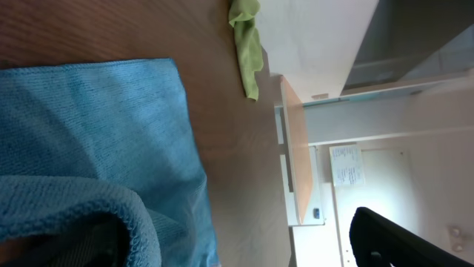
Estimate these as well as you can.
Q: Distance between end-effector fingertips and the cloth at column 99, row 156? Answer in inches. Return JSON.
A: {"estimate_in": 5.5}
